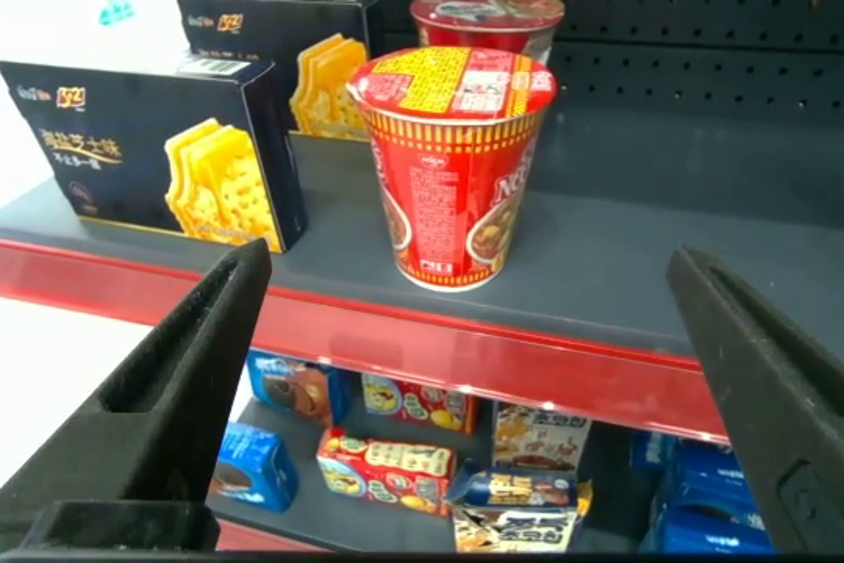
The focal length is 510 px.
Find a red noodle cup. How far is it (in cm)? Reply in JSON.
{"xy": [457, 164], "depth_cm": 22.2}
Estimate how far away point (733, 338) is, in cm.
9.9
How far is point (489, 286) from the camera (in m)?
0.279
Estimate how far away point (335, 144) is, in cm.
40.6
